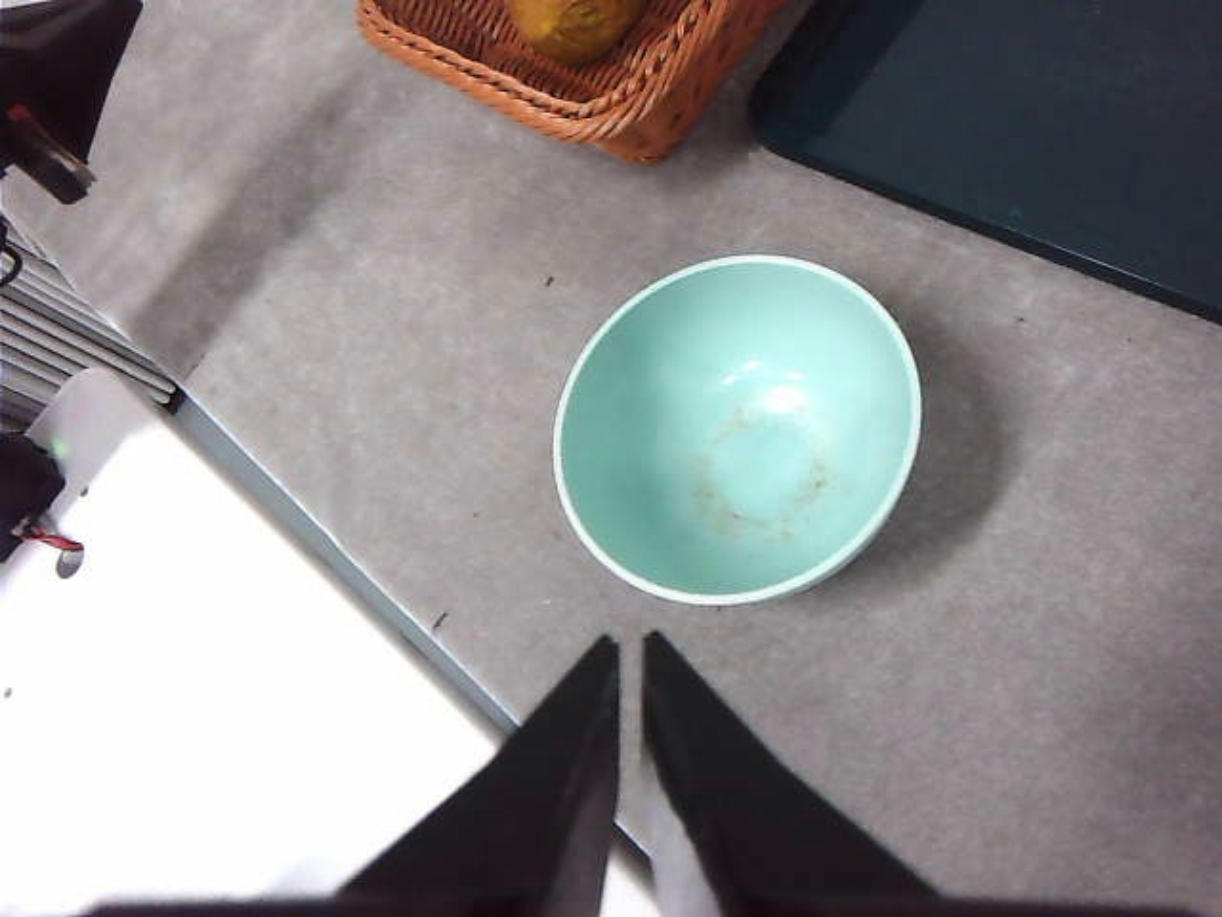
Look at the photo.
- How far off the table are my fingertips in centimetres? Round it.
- 18 centimeters
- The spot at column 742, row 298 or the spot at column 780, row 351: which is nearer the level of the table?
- the spot at column 780, row 351
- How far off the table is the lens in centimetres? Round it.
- 30 centimeters
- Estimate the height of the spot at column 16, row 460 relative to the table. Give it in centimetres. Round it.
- 3 centimeters
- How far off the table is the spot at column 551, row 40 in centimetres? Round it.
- 3 centimeters
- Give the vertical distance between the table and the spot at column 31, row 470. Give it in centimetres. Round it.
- 2 centimeters
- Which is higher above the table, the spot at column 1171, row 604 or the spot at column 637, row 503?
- the spot at column 637, row 503
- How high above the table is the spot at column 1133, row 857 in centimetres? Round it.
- 0 centimeters
